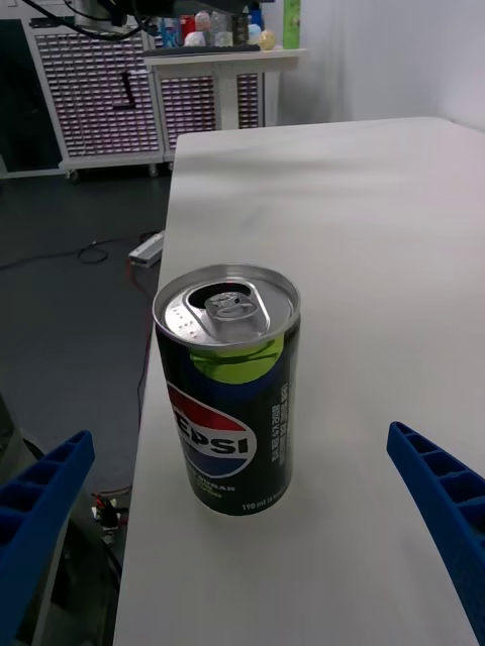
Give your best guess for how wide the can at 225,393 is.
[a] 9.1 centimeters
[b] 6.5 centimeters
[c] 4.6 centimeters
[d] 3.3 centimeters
[c] 4.6 centimeters
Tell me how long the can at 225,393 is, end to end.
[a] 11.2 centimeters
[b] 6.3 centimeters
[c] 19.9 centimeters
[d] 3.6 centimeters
[a] 11.2 centimeters
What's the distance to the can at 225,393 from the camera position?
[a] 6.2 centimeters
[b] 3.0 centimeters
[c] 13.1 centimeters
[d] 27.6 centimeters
[c] 13.1 centimeters
